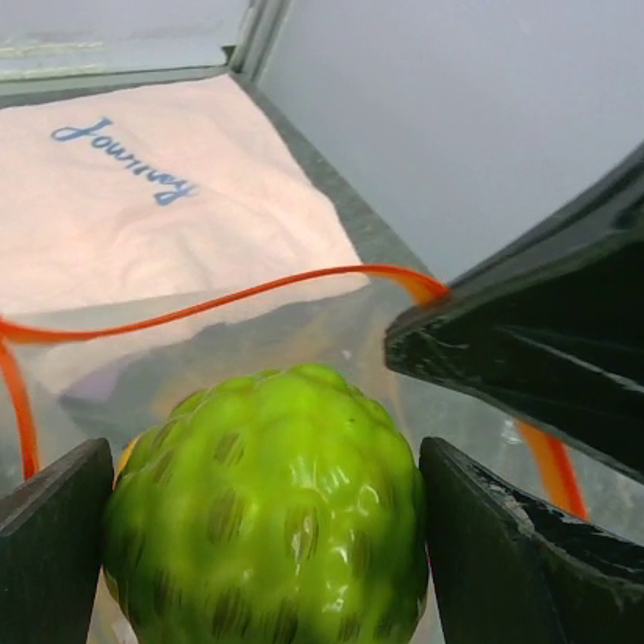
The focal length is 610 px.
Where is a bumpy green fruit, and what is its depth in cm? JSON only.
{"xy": [268, 574], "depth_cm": 10.5}
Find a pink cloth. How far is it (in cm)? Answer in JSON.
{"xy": [149, 191], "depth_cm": 53.0}
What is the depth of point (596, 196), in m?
0.13
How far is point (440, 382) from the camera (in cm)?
17.1
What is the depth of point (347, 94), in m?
0.70
